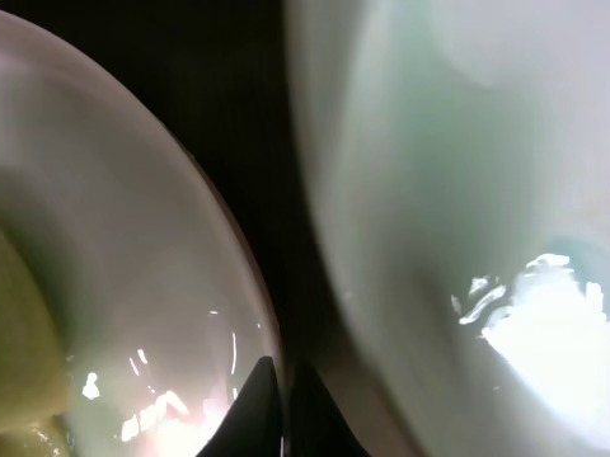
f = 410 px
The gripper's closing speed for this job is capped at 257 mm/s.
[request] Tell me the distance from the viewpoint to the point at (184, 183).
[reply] 4 inches
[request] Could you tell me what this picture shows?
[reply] It is a blurry close-up of two shiny, pale, curved dishes on a dark surface, with something yellowish in the left one and a black gripper tip at the bottom edge.
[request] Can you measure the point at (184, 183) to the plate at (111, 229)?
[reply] 1 inch
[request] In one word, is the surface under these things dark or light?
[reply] Dark
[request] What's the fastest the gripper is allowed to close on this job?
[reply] It may close at up to 257 mm/s.
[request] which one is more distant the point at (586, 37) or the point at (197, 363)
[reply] the point at (197, 363)
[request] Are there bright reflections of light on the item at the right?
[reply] Yes, there are bright reflections on it.
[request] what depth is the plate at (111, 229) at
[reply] 4 inches
